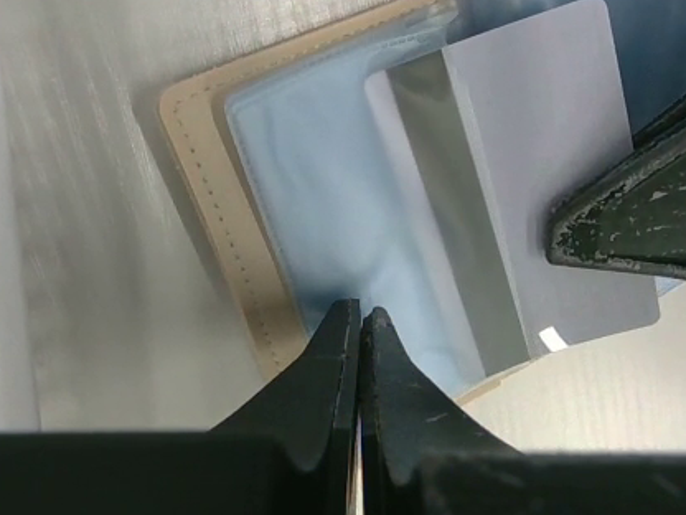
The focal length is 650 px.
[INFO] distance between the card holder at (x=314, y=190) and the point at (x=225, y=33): 3.7 centimeters.
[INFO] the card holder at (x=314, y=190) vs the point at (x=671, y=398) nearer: The card holder at (x=314, y=190).
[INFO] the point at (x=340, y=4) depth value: 13.5 centimeters.
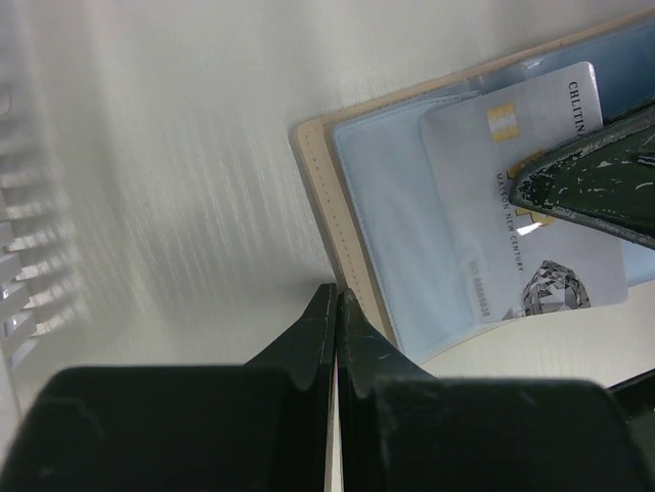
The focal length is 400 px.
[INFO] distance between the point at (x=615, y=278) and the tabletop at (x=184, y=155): 16.1 centimeters.
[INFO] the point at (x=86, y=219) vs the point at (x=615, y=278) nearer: The point at (x=86, y=219).
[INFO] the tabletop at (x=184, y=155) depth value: 13.1 centimeters.
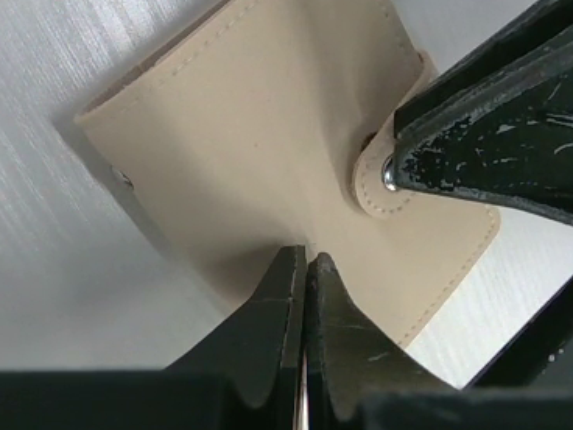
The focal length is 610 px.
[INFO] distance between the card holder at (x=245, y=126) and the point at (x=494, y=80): 5.3 centimeters.
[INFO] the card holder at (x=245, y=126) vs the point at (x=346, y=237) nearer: The card holder at (x=245, y=126).
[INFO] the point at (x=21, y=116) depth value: 12.4 centimeters.
